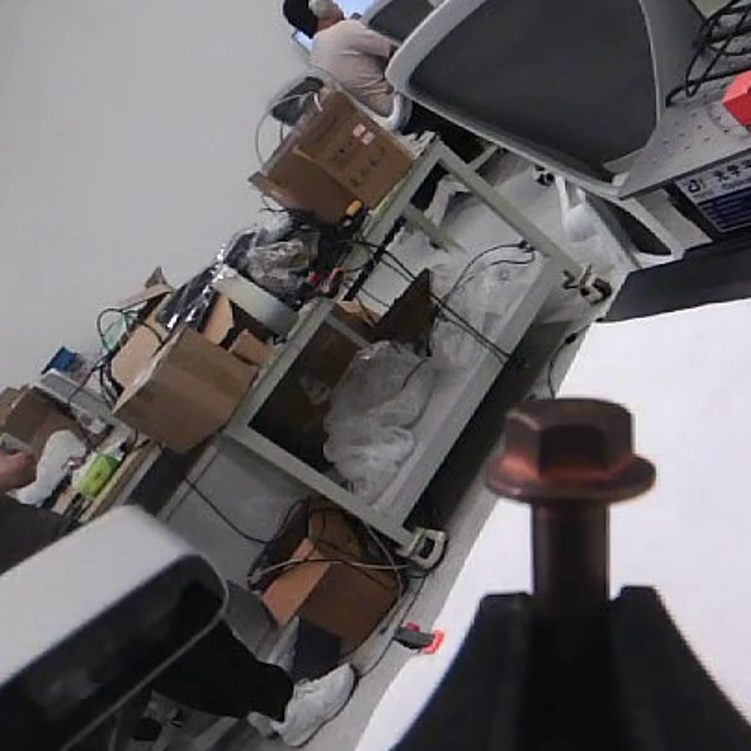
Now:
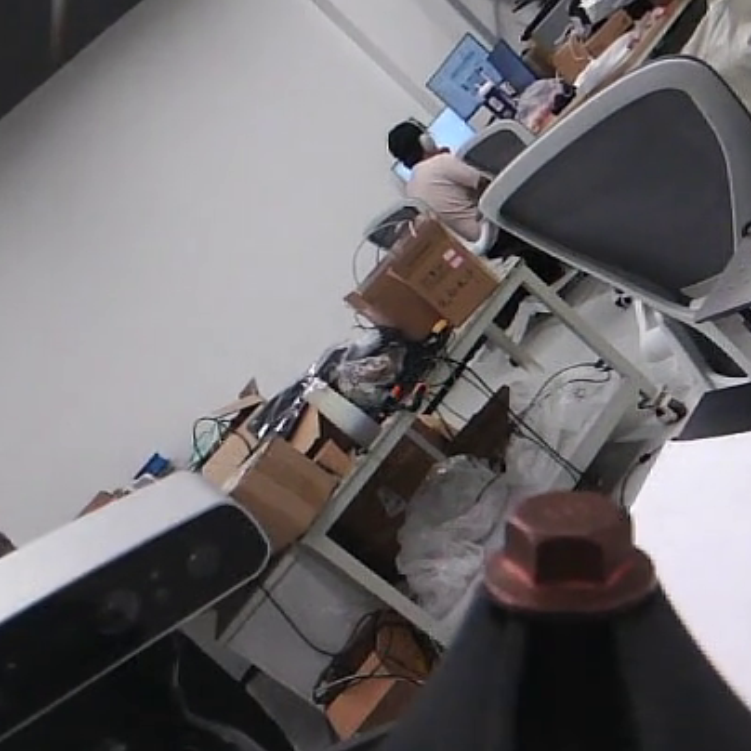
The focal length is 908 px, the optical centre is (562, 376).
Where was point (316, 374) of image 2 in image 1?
[225, 261]
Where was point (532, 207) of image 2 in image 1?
[444, 76]
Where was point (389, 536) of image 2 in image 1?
[315, 424]
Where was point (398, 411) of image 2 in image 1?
[315, 298]
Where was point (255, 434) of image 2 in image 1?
[165, 325]
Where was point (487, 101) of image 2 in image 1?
out of view
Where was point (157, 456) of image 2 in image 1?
[64, 349]
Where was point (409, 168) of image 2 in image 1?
[310, 36]
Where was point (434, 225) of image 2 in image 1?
[340, 98]
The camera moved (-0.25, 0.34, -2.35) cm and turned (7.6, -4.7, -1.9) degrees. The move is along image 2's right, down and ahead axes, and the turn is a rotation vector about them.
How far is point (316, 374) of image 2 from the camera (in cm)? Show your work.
Same point in image 1: (225, 261)
Lens distortion: small
With the camera's turn undone = (225, 261) rotated by (-7.6, 4.7, 1.9) degrees = (312, 374)
Shift in x = 312 − 316 = -4 px, too small to triangulate
Estimated depth ≈ 218.8 cm
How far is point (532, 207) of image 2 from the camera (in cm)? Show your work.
Same point in image 1: (444, 76)
Lens distortion: small
With the camera's turn undone = (444, 76) rotated by (-7.6, 4.7, 1.9) degrees = (530, 204)
Shift in y = 204 − 207 = -3 px, too small to triangulate
Estimated depth ≈ 127.5 cm
